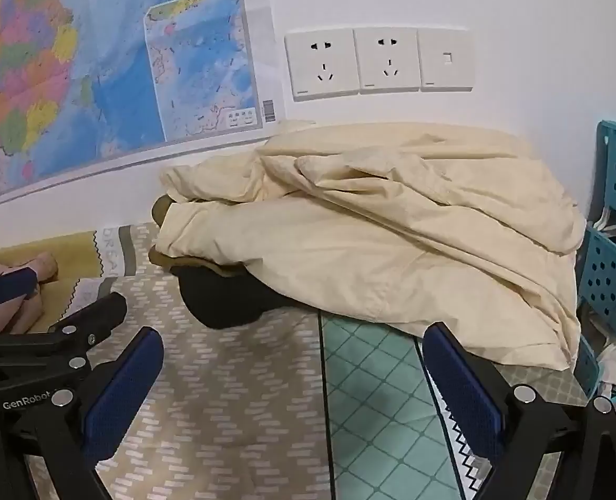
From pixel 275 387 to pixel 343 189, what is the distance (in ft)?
0.58

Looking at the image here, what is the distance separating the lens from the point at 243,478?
183 mm

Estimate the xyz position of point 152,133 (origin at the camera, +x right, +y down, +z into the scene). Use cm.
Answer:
(-21.2, -16.0, 38.9)

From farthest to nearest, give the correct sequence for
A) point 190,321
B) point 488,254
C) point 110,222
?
1. point 110,222
2. point 190,321
3. point 488,254

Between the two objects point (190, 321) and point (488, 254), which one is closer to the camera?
point (488, 254)

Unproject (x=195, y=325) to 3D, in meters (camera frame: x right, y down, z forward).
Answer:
(-0.117, 0.080, 0.322)

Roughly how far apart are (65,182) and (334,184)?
43.5cm

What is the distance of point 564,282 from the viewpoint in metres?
0.24

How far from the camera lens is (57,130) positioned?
36.2 centimetres

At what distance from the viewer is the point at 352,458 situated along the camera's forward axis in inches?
7.54

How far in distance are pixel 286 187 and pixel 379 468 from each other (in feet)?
0.96

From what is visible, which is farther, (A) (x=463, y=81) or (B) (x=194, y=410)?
(A) (x=463, y=81)

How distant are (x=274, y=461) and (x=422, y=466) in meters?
0.10

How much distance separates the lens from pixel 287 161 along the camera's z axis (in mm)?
339

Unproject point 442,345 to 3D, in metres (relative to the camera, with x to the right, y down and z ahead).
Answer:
(0.044, 0.031, 0.096)

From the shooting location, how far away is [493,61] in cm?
35.8

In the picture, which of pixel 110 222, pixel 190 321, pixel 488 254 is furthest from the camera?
pixel 110 222

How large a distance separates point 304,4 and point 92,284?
0.47m

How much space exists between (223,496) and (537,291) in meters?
0.28

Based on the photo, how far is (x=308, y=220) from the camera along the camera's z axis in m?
0.30

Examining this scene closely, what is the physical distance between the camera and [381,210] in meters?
0.25

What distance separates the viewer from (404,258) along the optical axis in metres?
0.26

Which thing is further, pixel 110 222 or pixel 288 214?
pixel 110 222
